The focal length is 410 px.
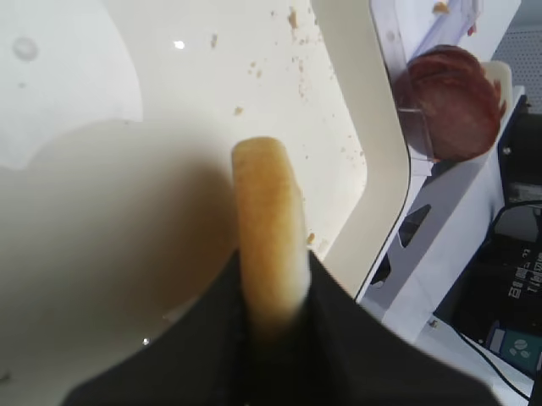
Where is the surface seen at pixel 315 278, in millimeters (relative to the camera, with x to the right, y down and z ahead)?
(10, 22, 96)

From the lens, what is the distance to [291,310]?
0.292 feet

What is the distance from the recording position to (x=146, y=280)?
0.489 feet

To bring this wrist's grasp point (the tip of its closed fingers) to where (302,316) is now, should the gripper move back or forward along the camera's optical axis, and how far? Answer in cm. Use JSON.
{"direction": "back", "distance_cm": 3.2}

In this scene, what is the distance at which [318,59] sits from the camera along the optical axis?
203 millimetres

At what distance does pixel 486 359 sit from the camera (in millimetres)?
515

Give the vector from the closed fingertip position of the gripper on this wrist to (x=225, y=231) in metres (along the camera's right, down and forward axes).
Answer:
(-0.020, -0.008, 0.053)

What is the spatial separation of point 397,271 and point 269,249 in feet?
1.343

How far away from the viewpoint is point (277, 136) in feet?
0.621

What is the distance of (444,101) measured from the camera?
0.222 m

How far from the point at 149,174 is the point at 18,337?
0.200 ft

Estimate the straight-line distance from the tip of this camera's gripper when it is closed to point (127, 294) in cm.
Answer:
5.7

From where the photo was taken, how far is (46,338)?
0.413 feet

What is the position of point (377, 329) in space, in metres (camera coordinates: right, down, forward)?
(0.019, 0.026, 0.075)

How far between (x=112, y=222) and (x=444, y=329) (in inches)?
21.22

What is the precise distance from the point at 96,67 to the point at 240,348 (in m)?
0.092

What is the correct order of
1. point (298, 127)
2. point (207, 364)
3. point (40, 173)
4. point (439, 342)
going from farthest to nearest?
1. point (439, 342)
2. point (298, 127)
3. point (40, 173)
4. point (207, 364)

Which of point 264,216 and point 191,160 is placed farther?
point 191,160

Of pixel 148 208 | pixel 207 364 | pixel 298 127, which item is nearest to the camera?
pixel 207 364

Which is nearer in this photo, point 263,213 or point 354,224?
point 263,213

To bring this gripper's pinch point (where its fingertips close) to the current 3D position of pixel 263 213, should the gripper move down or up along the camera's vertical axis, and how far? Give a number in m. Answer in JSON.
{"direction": "up", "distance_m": 0.021}

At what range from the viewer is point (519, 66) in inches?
56.19

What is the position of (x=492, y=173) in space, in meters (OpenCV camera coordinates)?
(0.207, -0.009, 0.393)

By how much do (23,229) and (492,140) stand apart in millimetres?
219

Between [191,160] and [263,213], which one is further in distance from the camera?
[191,160]

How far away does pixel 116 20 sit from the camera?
0.415ft

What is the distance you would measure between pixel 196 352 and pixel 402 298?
0.461 metres
